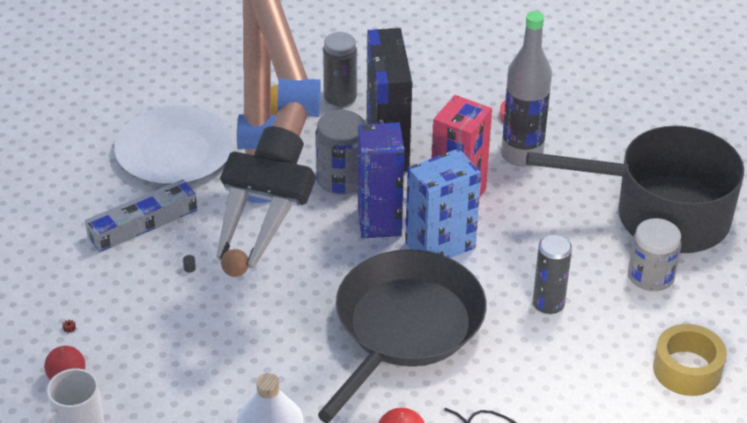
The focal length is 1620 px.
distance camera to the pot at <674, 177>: 2.9 meters
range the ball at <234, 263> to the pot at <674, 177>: 0.9 meters
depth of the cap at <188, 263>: 2.7 meters
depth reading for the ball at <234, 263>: 2.4 meters
